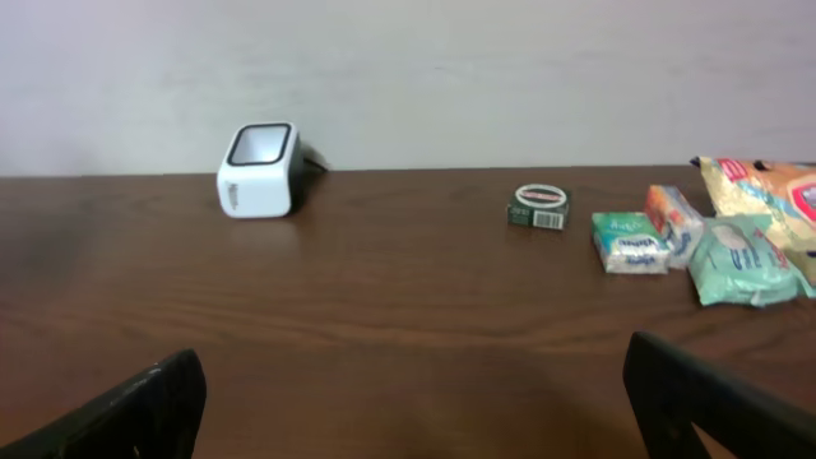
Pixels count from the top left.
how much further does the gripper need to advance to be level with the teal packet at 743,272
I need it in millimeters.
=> Around 218 mm.
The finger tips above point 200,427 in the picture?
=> Yes.
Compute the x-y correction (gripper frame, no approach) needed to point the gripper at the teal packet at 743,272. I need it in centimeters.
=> 27.4 cm right, 9.9 cm down.
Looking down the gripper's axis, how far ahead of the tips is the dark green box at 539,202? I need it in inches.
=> Around 14.0 in.
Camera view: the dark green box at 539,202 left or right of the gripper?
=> Right.
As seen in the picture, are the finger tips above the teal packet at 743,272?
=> No.
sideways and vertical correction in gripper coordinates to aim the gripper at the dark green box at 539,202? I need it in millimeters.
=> 147 mm right, 93 mm down.
